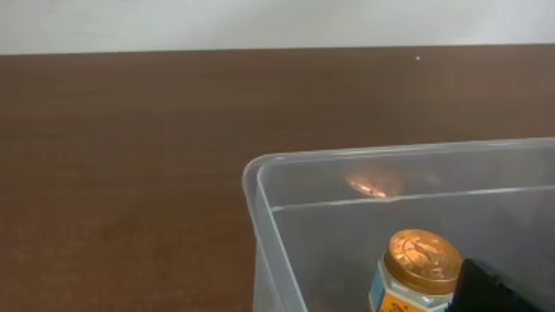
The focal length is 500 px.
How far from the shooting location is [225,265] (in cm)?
33.0

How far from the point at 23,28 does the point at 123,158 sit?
10.24 inches

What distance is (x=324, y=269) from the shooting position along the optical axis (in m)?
0.313

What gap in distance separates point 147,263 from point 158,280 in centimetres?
1.5

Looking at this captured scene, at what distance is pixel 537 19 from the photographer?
724 mm

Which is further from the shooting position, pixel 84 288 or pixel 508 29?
pixel 508 29

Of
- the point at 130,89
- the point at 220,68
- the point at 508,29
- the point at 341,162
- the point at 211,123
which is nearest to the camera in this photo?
the point at 341,162

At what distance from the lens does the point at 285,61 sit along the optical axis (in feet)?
2.005

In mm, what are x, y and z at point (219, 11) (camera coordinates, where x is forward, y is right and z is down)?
(594, -72, -177)

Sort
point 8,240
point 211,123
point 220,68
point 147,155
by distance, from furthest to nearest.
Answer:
point 220,68, point 211,123, point 147,155, point 8,240

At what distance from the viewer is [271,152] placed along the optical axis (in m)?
0.445

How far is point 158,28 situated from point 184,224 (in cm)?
31.7

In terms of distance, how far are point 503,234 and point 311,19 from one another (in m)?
0.383

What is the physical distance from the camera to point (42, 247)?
1.050 ft

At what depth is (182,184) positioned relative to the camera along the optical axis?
0.392 meters

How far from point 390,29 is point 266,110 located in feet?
0.856

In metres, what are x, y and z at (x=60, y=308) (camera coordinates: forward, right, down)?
(0.284, -0.127, 0.089)

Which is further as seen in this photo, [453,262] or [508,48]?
[508,48]

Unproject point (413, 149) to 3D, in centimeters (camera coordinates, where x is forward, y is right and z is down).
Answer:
(28.3, 7.3, -0.4)

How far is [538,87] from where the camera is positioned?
62.0 centimetres

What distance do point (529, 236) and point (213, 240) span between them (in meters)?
0.206

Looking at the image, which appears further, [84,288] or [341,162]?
[84,288]

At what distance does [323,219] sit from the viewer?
0.290m
